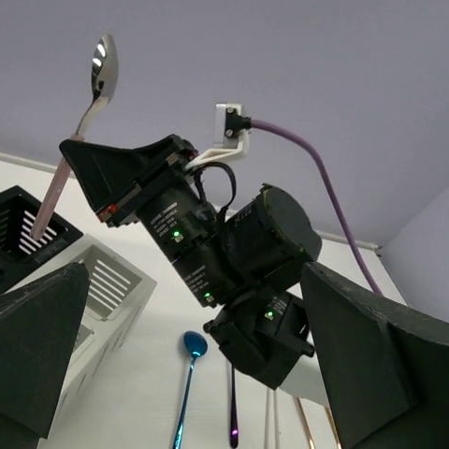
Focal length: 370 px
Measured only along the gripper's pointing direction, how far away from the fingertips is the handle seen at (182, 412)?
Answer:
approx. 31 millimetres
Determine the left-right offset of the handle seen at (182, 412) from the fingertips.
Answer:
left: 26 millimetres
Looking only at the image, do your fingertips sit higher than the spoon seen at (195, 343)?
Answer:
yes
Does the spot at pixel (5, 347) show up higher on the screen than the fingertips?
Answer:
no
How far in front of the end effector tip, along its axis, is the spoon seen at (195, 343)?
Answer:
approx. 132 millimetres
